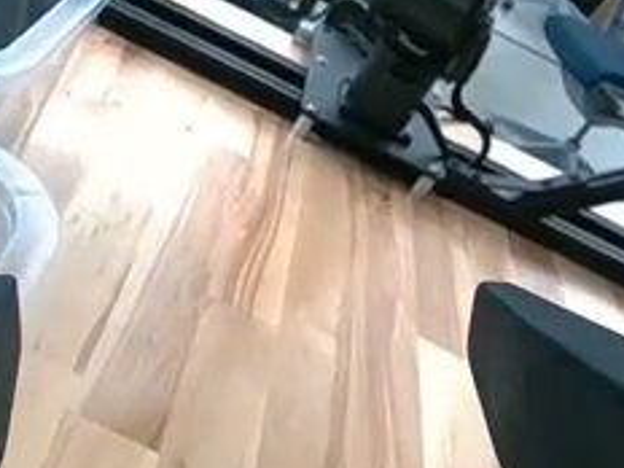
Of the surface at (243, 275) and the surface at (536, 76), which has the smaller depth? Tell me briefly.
The surface at (243, 275).

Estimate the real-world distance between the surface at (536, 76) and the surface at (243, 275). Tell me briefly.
Best guess: 3.237 m.

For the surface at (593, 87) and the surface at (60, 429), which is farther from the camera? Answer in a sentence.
The surface at (593, 87) sits farther back.

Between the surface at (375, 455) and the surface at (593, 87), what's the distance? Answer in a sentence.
It's about 2.941 m.

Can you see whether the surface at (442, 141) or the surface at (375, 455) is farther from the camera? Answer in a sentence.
The more distant is the surface at (442, 141).

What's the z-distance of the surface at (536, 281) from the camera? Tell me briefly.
Looks like 0.697 m.

